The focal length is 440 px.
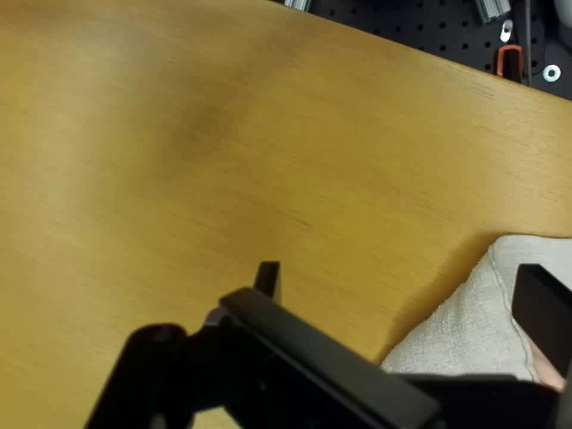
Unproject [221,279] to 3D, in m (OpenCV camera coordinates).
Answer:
(-0.071, 0.072, 0.491)

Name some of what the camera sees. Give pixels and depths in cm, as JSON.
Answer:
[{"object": "table", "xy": [315, 138], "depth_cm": 44.9}]

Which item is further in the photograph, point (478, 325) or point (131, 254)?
point (131, 254)

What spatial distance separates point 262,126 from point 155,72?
126 mm

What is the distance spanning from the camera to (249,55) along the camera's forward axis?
0.450 m

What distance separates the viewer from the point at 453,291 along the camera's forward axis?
445 mm

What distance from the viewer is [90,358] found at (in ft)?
1.754

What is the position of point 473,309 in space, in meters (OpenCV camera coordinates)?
(0.181, 0.092, 0.410)

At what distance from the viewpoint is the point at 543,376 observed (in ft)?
1.370

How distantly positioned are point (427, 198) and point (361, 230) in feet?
0.245

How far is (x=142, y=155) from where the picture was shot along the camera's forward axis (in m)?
0.486

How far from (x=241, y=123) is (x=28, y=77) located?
24.1 cm

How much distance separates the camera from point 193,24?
45.6cm

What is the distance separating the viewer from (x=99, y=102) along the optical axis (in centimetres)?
48.6

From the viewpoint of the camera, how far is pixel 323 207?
0.458m

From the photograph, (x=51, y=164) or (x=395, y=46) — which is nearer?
(x=395, y=46)

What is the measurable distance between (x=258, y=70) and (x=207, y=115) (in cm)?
7.2

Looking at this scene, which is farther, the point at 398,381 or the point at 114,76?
the point at 114,76
